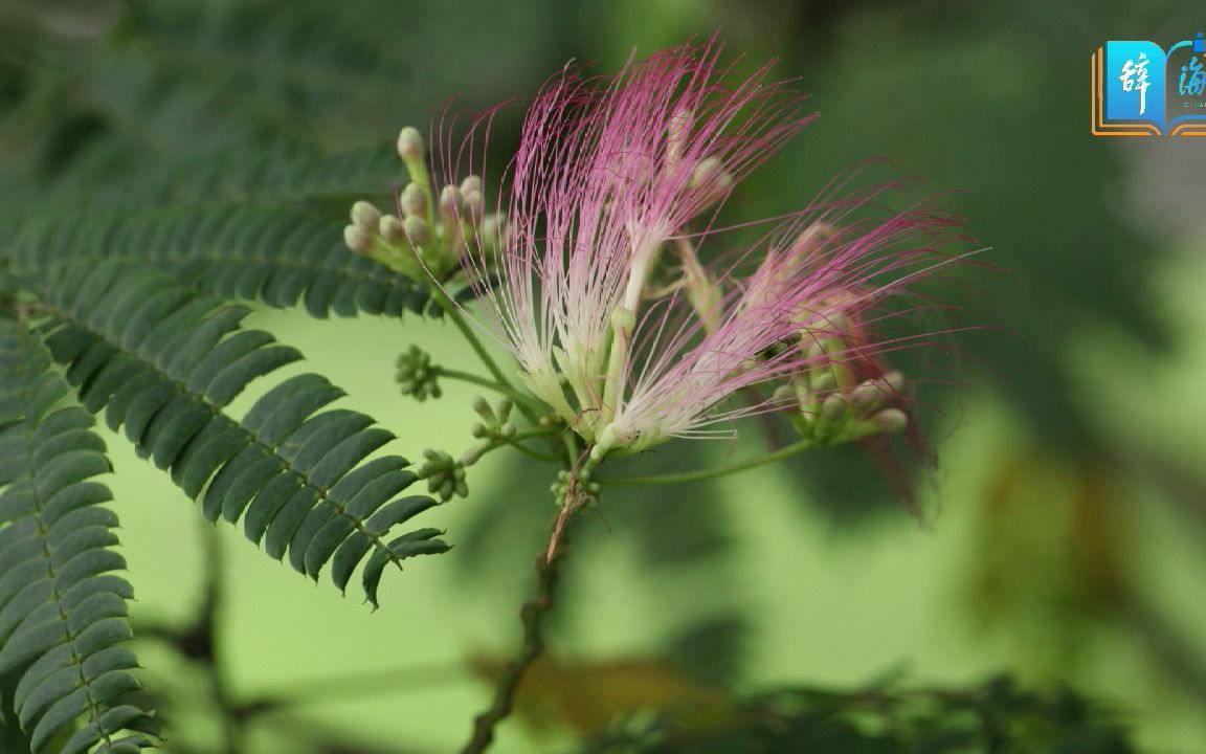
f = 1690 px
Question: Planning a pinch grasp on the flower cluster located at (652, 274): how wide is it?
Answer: 0.077m

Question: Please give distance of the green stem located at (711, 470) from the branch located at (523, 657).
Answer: 0.036m

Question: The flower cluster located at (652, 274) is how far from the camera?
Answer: 0.246m

